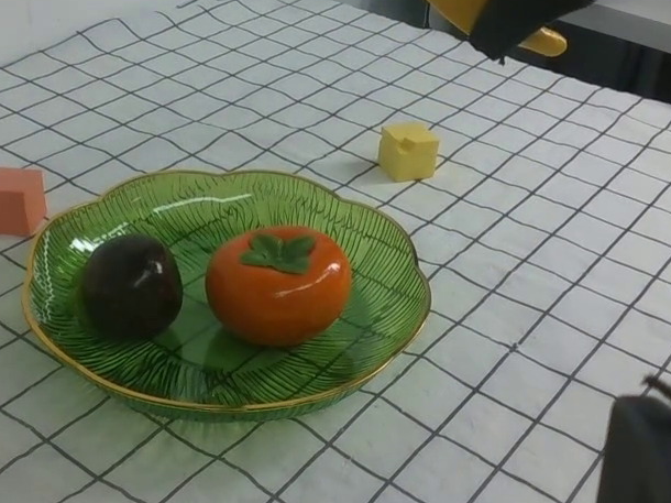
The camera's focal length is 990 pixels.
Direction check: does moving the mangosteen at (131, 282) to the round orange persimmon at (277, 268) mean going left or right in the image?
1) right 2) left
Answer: 1
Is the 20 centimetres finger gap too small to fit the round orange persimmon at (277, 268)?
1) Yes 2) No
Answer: 2
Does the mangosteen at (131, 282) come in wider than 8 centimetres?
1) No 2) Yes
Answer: 1
